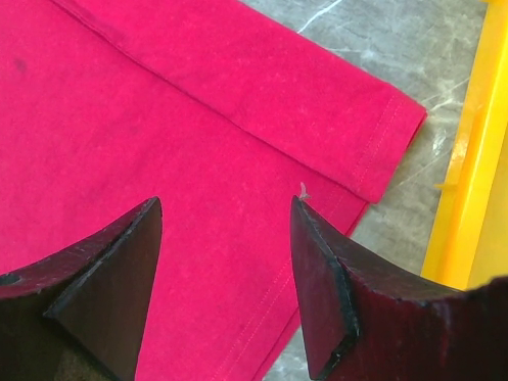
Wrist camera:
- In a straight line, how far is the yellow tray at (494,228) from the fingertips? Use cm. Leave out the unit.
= 20.1
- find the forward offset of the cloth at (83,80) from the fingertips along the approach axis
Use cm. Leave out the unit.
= 13.8
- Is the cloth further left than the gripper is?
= Yes
